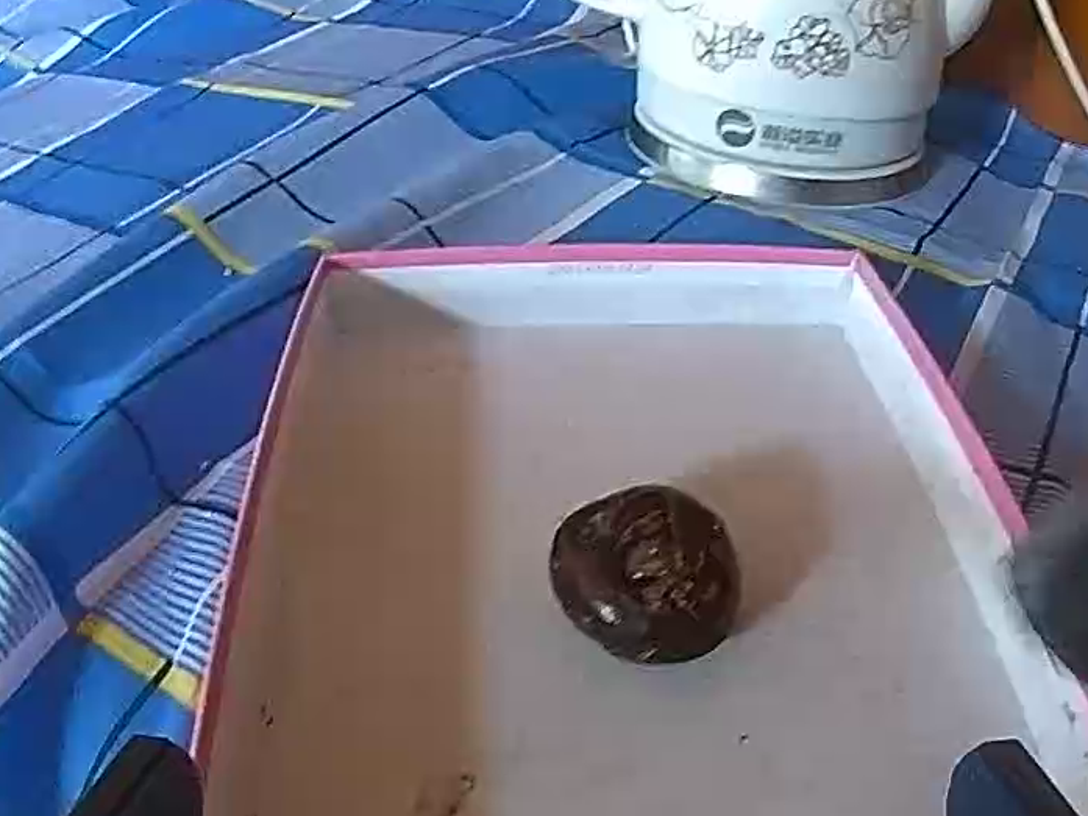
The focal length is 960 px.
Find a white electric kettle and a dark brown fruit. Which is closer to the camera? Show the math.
White electric kettle: pixel (800, 5), depth ≈ 36.3 cm
Dark brown fruit: pixel (643, 562), depth ≈ 21.5 cm
Depths: 21.5 < 36.3
Closer: dark brown fruit
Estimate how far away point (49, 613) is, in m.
0.221
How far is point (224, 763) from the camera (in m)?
0.181
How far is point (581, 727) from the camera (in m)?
0.210
